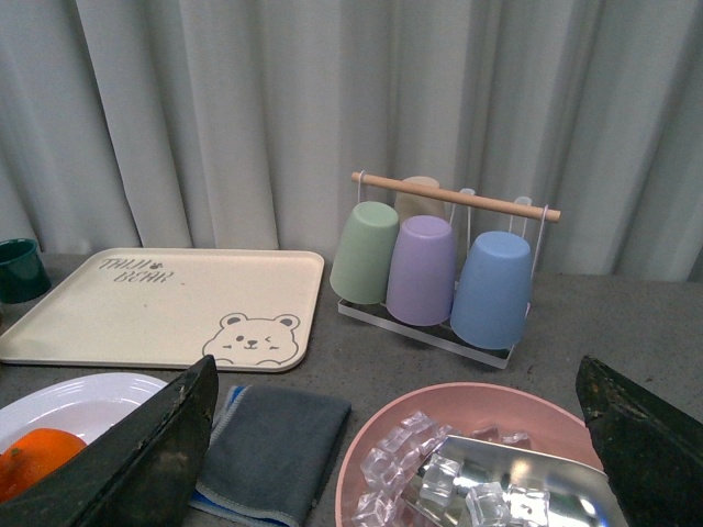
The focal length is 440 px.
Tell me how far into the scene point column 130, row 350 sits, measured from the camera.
531 millimeters
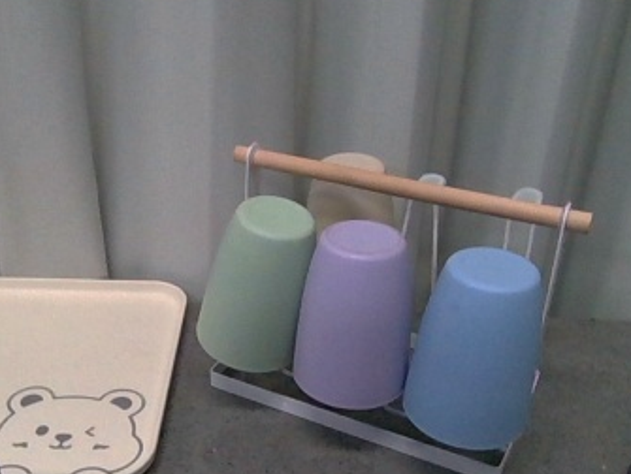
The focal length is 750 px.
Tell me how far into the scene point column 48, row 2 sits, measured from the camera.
575 millimeters
